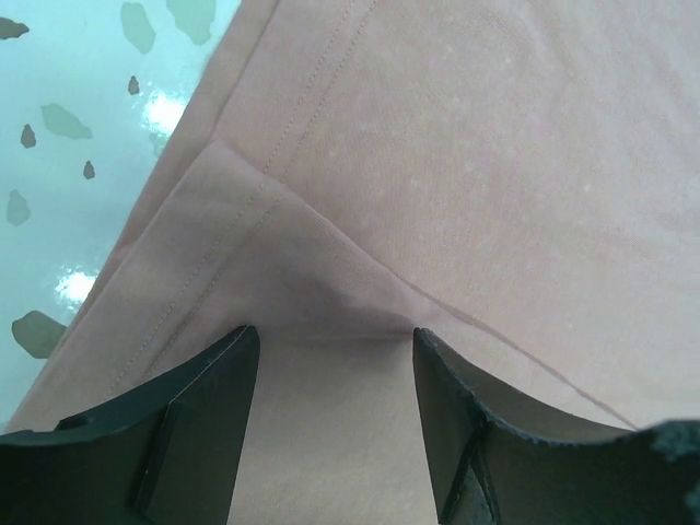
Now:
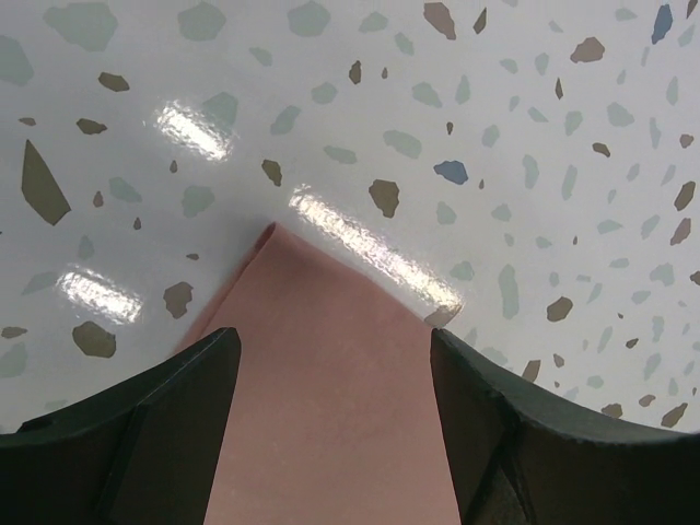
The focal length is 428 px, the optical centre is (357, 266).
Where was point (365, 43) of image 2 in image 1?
out of view
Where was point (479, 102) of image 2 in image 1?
out of view
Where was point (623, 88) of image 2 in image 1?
out of view
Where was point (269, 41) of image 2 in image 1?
out of view
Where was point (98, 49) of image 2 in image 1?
out of view
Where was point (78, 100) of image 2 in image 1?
out of view
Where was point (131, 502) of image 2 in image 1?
on the gripper
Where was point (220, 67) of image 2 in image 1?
out of view
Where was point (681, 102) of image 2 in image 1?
out of view
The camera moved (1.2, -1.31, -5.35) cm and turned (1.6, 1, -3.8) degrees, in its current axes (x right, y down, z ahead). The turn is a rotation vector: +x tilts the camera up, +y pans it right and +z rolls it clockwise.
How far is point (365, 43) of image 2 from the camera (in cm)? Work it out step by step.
Match in image 1: out of view, so can't triangulate
Depth ≈ 19.6 cm
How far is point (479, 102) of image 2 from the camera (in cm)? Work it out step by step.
Match in image 1: out of view, so can't triangulate
Depth ≈ 21.7 cm
